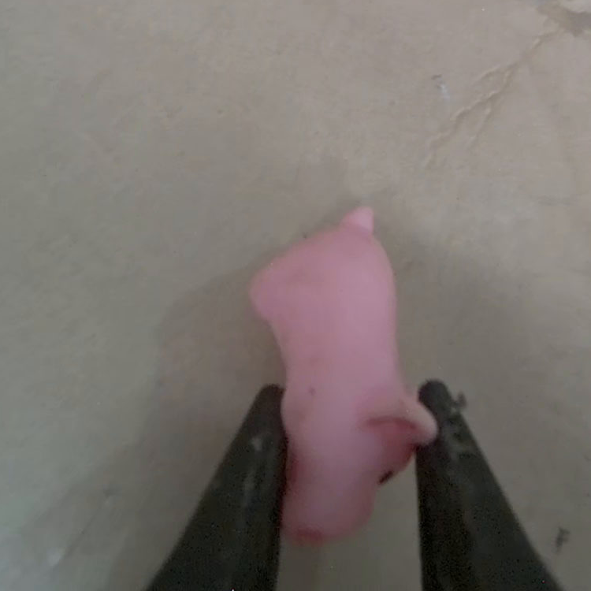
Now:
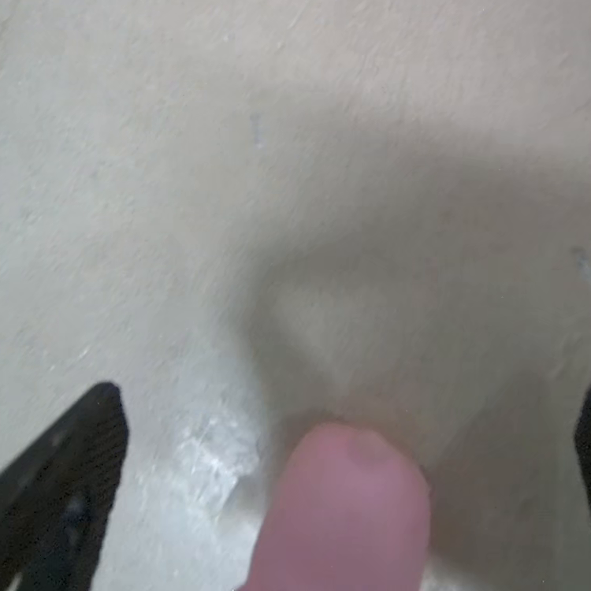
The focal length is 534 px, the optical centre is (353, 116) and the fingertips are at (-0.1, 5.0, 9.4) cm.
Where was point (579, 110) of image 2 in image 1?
out of view
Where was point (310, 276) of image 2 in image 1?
[217, 88]
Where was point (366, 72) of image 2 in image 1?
out of view
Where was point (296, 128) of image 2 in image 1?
out of view
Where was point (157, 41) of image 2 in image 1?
out of view
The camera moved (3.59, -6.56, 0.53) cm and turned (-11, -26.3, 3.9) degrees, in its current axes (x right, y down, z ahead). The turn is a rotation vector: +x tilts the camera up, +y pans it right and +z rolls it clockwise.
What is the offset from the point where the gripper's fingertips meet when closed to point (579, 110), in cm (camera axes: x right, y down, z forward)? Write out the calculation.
Match in image 1: out of view, so can't triangulate
Estimated depth ~ 11.5 cm
Right of the camera = (x - centre x) * depth / focal length = (579 - 353) * 11.5 / 534 = 4.9 cm
Down from the camera = (y - centre y) * depth / focal length = (110 - 116) * 11.5 / 534 = -0.1 cm
From the fingertips = (right, down, depth) - fingertips = (4.9, -0.1, 11.5) - (-0.1, 5.0, 9.4) = (5.0, -5.1, 2.1) cm
Between the fingers? no
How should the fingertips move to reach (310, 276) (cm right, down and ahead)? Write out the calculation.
Match in image 1: (217, 88)
Lens distortion: small
Corrected for the turn = (217, 88) rotated by (11, 26.3, -3.9) degrees = (462, -17)
Parallax in y = -17 - 276 = -293 px
Pixels from centre = -17 - 116 = -133 px
Depth = (focal length * move down - pixels from centre * move ahead) / parallax = (534 * (-6.56) - (-133) * 0.53) / (-293) = (-3503.04 - (-70.49)) / (-293) = -3432.55 / (-293) = 11.7 cm
Right of the camera ~ -1.0 cm
Down from the camera ~ 3.3 cm
From the fingertips = (right, down, depth) - fingertips = (-1.0, 3.3, 11.7) - (-0.1, 5.0, 9.4) = (-0.9, -1.7, 2.3) cm
Between the fingers? no
